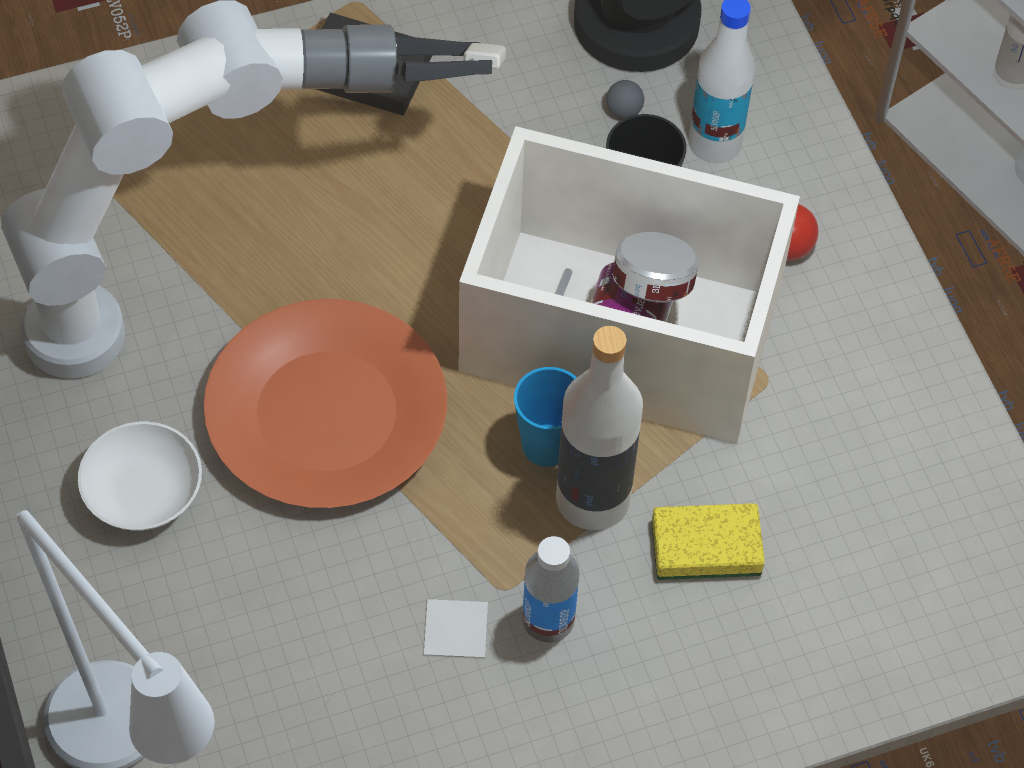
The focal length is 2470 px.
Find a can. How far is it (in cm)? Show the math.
Location: (655, 267)
Edges: (615, 259), (696, 275)
Size in pixels = √((696 − 615)² + (275 − 259)²) = 83 px
Physical size ≈ 8.4 cm
Depth = focal length × physical size / size in pixels = 2470 × 8.4 / 83 = 250.0 cm
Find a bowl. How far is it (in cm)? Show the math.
Location: (139, 475)
Edges: (78, 476), (201, 476)
Size in pixels = 201 − 78 = 123 px
Physical size ≈ 12.3 cm
Depth = focal length × physical size / size in pixels = 2470 × 12.3 / 123 = 247.0 cm
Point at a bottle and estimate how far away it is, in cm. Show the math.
Location: (599, 438)
Edges: (561, 424), (639, 431)
Size in pixels = √((639 − 561)² + (431 − 424)²) = 78 px
Physical size ≈ 7.4 cm
Depth = focal length × physical size / size in pixels = 2470 × 7.4 / 78 = 234.3 cm
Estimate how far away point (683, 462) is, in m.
2.53
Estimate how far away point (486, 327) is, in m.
2.49
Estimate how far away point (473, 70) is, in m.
2.46
